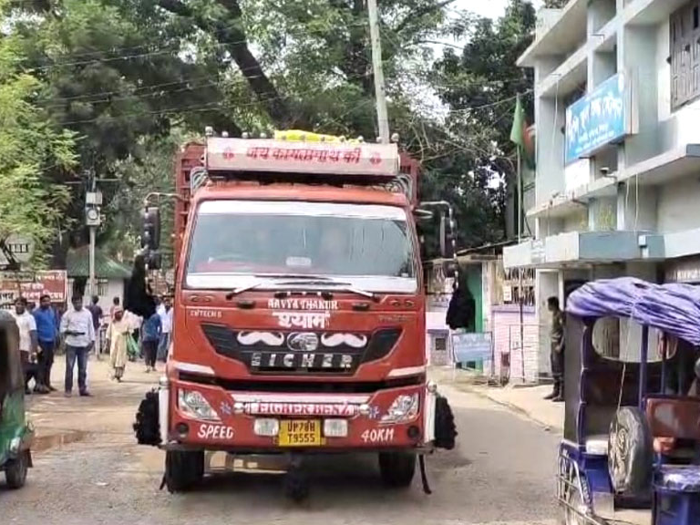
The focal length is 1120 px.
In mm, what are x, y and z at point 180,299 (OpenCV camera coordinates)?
(-1385, 302, 9168)

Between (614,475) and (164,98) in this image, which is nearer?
(614,475)

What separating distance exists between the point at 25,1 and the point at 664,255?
22369 millimetres

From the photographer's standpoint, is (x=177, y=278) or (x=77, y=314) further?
(x=77, y=314)

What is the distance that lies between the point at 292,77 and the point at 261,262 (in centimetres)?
2322

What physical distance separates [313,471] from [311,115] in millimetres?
21108

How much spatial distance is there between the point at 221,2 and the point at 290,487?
2507 cm

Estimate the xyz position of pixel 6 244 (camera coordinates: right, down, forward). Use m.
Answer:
(-5.94, -0.31, 19.34)

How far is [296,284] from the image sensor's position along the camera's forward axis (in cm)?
903

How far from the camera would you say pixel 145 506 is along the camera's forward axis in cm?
962

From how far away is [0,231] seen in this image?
1976cm

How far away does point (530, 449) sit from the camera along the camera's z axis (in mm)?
13737

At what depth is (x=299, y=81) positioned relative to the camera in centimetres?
3187

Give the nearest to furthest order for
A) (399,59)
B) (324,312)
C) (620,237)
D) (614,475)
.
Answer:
(614,475)
(324,312)
(620,237)
(399,59)

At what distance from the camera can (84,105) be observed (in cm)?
3116

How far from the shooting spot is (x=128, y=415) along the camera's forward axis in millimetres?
17062

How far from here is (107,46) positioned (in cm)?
3123

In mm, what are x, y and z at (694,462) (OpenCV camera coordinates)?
(2128, 1238, 6973)

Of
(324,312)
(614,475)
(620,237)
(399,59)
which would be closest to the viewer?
(614,475)

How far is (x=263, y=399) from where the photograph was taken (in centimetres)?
892

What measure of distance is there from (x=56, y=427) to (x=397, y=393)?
7.93m

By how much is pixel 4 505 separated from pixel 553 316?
39.9ft
